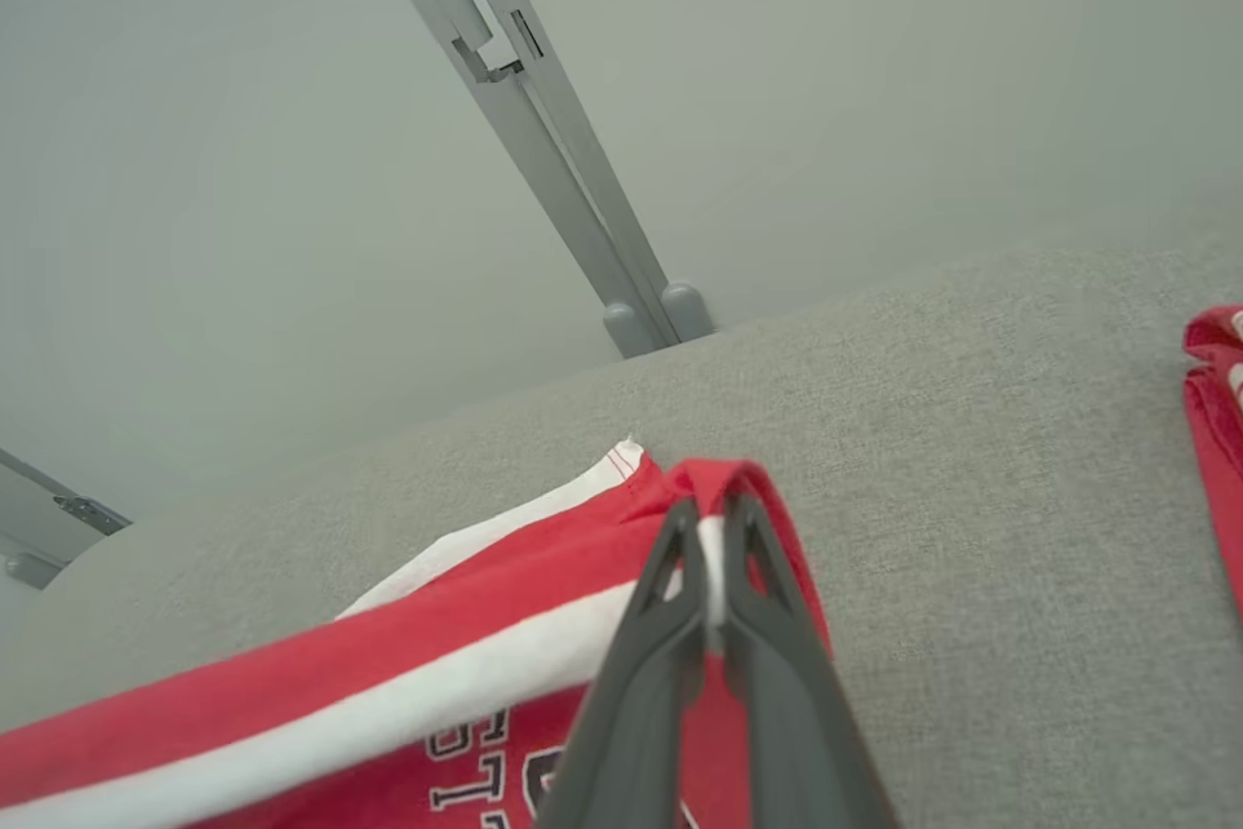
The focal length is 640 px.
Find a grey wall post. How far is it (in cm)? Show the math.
Position in the image: (581, 180)
Opposite edges: (528, 186), (599, 144)
Span in pixels = sqrt((599 - 528)^2 + (186 - 144)^2) = 82 px
Actual span ≈ 7.6 cm
Distance = focal length * actual span / span in pixels = 640 * 7.6 / 82 = 59.3 cm
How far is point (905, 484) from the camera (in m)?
0.240
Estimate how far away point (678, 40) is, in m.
0.481
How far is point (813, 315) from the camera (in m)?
0.344
